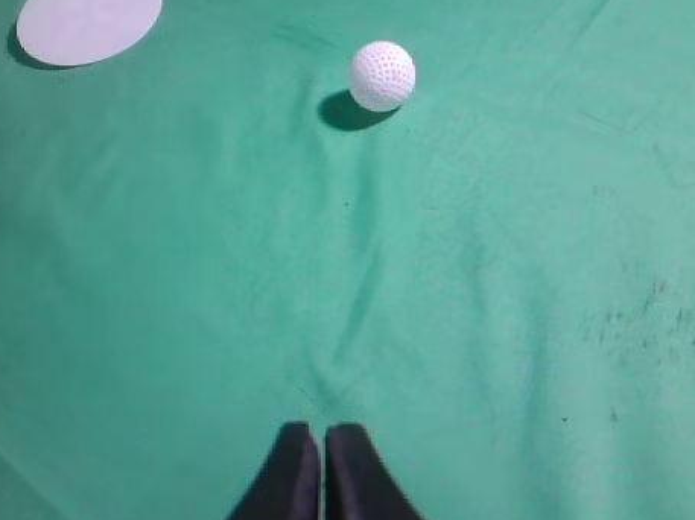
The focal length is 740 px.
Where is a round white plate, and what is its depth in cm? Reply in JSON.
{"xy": [99, 8], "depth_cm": 60.6}
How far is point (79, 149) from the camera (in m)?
0.51
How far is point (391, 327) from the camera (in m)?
0.36
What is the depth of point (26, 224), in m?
0.47
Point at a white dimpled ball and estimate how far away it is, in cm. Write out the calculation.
Position in the image: (383, 69)
Edge pixels: (382, 41), (382, 111)
Size in pixels = 111 - 41 = 70 px
True size ≈ 4.0 cm
Depth = focal length × true size / size in pixels = 740 × 4.0 / 70 = 42.3 cm
